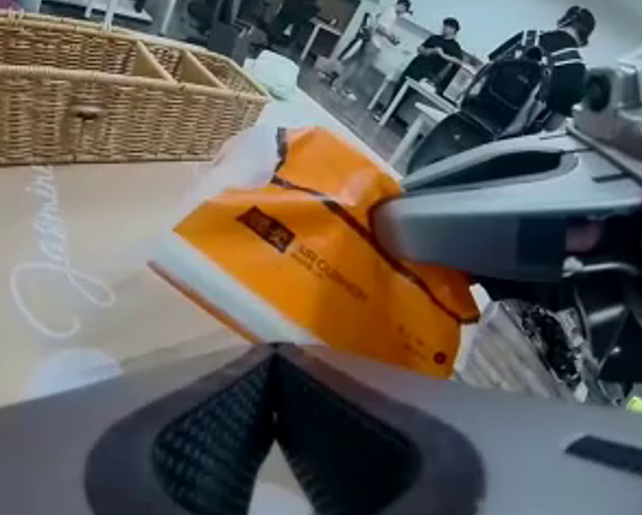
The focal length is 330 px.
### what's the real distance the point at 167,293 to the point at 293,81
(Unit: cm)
58.2 centimetres.

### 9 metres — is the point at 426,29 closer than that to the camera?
Yes.

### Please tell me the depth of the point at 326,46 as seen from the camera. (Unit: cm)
446.0 centimetres.

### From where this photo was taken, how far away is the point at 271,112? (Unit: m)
0.567 metres.

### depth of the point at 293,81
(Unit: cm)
63.6 centimetres.

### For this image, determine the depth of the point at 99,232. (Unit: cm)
21.8 centimetres.

